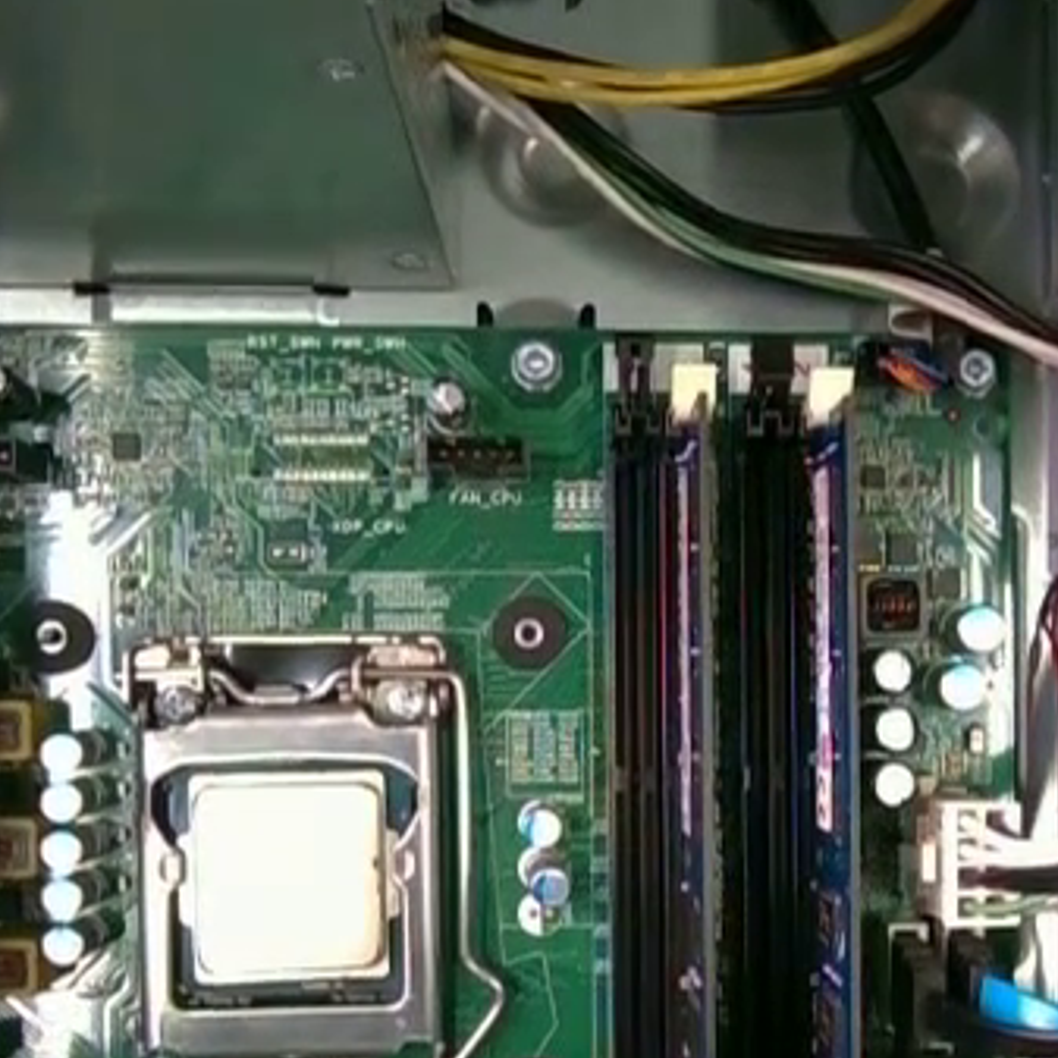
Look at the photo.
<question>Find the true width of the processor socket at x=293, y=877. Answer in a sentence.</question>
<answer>The physical width of the processor socket at x=293, y=877 comes out to 31 millimeters.</answer>
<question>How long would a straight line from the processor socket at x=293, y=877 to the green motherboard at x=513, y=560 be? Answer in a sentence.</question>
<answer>The real-world distance between the processor socket at x=293, y=877 and the green motherboard at x=513, y=560 is approximately 61 millimeters.</answer>
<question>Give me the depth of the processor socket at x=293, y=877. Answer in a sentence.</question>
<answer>In camera coordinates, the processor socket at x=293, y=877 has a depth of 194 millimeters.</answer>
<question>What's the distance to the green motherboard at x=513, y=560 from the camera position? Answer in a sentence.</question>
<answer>The range from the camera to the green motherboard at x=513, y=560 is 202 millimeters.</answer>
